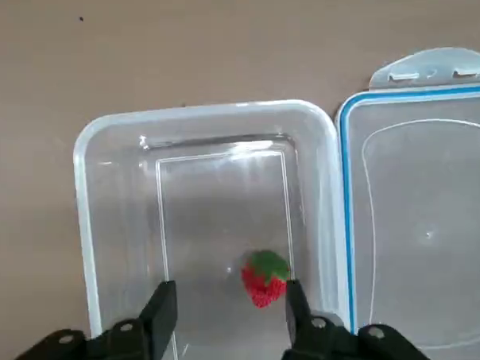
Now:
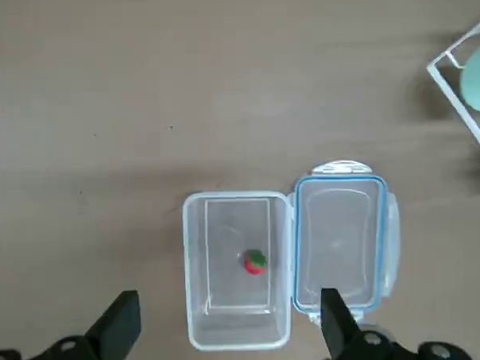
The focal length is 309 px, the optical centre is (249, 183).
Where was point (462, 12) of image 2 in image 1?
out of view
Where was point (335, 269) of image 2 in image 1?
[431, 287]
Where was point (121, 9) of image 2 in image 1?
out of view
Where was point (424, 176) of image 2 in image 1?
out of view
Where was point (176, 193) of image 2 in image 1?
hidden
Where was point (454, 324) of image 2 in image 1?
out of view
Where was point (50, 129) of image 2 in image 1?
out of view
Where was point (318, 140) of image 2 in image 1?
[376, 22]
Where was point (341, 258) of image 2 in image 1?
[442, 264]
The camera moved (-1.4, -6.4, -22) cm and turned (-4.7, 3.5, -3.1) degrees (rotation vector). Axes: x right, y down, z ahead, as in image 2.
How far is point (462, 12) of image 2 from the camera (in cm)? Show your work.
In image 1: out of view, so can't triangulate
Estimated depth ≈ 40.8 cm
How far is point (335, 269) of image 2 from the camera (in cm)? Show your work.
In image 1: (431, 287)
Lens distortion: small
With the camera's turn undone = (431, 287) rotated by (4.7, -3.5, 3.1) degrees = (398, 265)
Parallax in x = 398 - 335 = 63 px
Pixels from centre = 398 - 249 = 149 px
Depth = (focal length * move right - pixels from centre * move ahead) / parallax = (309 * (-1.4) - 149 * (-22)) / 63 = (-432.6 - (-3278)) / 63 = 2845.4 / 63 = 45.2 cm
